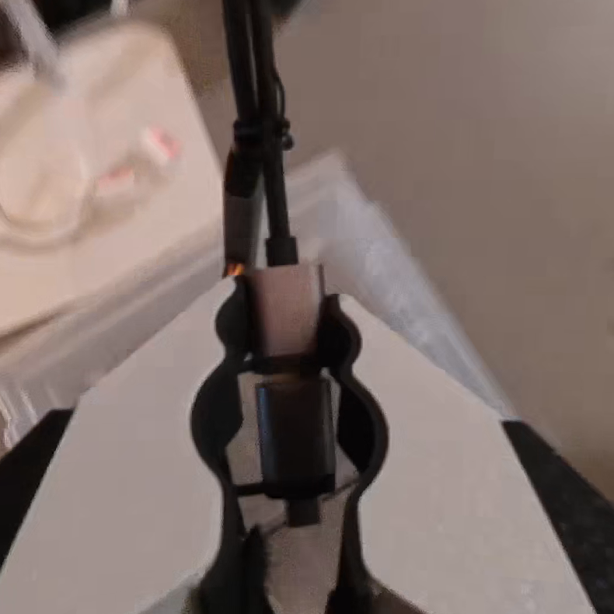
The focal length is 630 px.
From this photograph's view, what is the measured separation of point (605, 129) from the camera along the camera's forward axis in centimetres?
41.7

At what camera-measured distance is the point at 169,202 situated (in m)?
0.419

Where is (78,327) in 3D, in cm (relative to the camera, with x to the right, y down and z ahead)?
(-11.7, 1.2, 31.6)

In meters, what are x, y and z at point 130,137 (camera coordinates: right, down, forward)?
(-0.119, -0.112, 0.428)

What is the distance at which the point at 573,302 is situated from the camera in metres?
0.396

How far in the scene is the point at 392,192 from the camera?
417 mm

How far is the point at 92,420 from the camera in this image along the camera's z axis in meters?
0.091

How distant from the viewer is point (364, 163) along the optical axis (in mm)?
421

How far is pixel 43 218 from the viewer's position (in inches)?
16.34

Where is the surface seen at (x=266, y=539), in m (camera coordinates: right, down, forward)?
(-0.026, 0.145, 0.376)

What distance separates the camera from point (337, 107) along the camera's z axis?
1.410 feet

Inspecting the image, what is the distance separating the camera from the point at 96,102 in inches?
17.12
